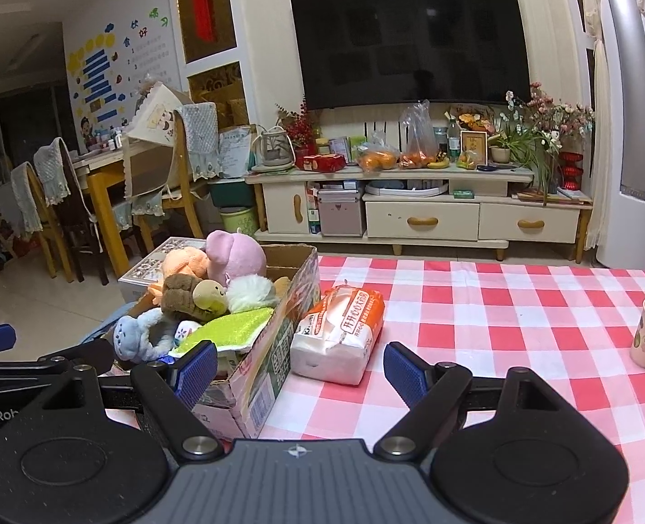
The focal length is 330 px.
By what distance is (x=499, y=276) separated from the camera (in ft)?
1.936

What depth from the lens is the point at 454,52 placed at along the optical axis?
4.380ft

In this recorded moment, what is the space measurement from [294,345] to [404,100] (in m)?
1.506

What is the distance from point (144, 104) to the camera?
4.811 ft

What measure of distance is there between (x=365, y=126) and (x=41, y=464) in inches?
72.05

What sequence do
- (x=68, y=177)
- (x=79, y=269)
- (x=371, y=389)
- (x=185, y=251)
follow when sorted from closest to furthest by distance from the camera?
(x=371, y=389), (x=185, y=251), (x=68, y=177), (x=79, y=269)

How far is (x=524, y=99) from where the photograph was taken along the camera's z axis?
130.4 centimetres

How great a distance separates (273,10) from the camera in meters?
1.555

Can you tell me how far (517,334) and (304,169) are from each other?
1.377m

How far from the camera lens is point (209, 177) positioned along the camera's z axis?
5.820 ft

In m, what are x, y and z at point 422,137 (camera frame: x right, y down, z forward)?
(0.454, -0.560, 1.423)

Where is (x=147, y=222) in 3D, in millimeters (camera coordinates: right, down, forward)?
(-1070, -249, 1899)

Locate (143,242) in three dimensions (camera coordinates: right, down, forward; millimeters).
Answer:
(-1127, -132, 1955)

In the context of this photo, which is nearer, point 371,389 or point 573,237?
point 371,389

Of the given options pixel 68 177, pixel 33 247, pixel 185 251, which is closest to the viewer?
pixel 185 251

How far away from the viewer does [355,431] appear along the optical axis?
342 millimetres

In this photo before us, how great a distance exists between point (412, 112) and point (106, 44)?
2.570 metres

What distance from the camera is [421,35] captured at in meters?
1.349

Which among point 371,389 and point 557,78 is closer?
point 371,389

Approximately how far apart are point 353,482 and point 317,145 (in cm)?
179.3

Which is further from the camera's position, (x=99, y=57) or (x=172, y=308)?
(x=99, y=57)

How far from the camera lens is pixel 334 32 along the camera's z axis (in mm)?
1471

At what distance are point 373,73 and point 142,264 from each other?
1389mm
